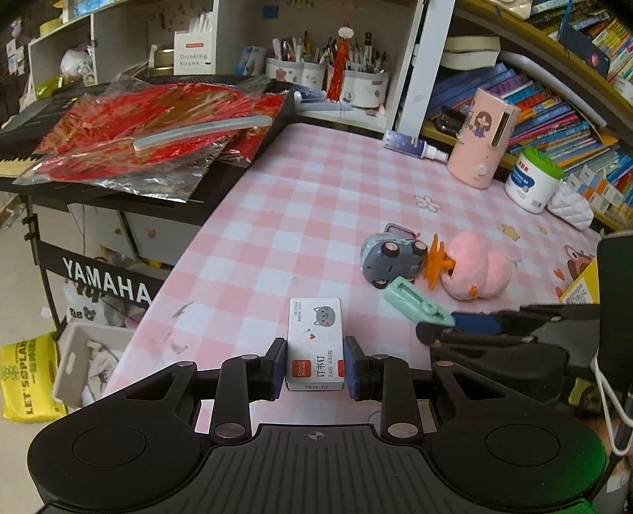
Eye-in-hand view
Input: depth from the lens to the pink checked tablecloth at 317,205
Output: Roughly 342 mm from the viewpoint.
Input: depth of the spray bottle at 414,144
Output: Roughly 468 mm from the viewpoint.
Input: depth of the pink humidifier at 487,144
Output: Roughly 391 mm from the viewpoint.
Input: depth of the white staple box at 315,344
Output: Roughly 151 mm from the viewpoint.
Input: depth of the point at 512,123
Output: Roughly 356 mm from the viewpoint.
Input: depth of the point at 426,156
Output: Roughly 483 mm from the viewpoint.
